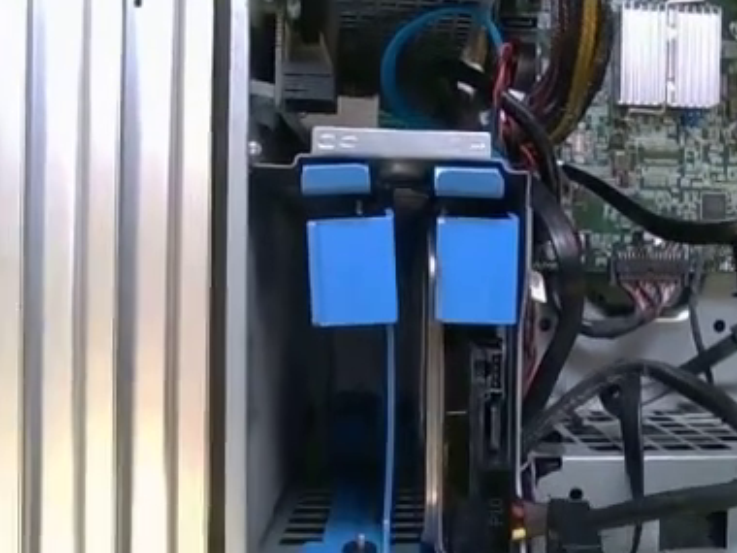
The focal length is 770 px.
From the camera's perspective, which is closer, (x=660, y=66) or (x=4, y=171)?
(x=660, y=66)

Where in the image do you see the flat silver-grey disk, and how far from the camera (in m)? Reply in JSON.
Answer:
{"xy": [472, 406], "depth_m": 0.194}

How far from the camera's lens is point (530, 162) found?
252 millimetres

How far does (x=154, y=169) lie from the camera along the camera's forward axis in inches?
13.57

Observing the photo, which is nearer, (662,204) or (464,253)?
(464,253)

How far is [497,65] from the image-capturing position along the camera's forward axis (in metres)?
0.235

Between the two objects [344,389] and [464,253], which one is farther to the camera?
[344,389]

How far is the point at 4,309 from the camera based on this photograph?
0.344 metres

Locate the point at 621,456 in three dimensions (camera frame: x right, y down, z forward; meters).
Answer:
(0.084, 0.060, 0.245)

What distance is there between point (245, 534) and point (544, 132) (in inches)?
5.93

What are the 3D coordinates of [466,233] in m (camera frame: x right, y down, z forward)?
(0.024, -0.010, 0.188)

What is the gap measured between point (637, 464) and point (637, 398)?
22mm

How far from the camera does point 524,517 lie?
188 millimetres

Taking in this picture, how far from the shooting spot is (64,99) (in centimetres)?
34.5

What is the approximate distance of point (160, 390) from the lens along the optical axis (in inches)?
13.55

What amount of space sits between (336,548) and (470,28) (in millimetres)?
168

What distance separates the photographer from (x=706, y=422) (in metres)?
0.302

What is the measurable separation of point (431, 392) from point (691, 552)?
12.1cm
